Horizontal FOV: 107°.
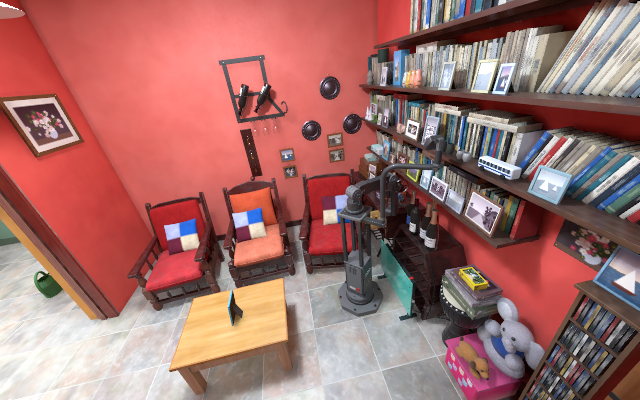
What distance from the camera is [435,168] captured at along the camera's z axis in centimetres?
124.9

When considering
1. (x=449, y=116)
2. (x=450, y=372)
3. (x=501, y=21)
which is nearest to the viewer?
(x=501, y=21)

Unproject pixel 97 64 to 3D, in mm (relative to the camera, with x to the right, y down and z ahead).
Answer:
(-2014, -1227, 2153)

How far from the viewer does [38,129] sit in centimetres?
184.6

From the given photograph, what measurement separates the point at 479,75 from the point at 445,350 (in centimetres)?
172.4

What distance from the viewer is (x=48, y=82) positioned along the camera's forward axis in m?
2.010

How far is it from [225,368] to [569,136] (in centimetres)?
232.5

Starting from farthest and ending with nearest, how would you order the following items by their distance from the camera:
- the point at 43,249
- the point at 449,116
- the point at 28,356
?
the point at 28,356
the point at 43,249
the point at 449,116

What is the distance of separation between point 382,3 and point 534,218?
2.239 meters

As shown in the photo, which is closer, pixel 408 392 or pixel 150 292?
pixel 408 392

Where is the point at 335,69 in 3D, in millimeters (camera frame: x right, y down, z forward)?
(162, -1366, 2489)

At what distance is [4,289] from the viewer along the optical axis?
9.273ft

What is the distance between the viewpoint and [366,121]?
100.32 inches

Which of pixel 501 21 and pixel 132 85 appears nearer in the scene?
pixel 501 21

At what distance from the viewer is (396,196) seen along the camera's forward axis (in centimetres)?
181.2

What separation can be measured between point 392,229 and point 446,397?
3.795 ft

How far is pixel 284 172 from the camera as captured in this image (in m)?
2.890

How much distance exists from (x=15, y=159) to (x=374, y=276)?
2928 millimetres

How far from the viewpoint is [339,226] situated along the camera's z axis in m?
2.468

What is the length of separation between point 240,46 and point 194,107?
2.481ft

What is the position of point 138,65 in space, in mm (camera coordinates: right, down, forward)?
(-1683, -1247, 2204)

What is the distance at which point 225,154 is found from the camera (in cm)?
269.4

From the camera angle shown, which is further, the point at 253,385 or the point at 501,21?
the point at 253,385
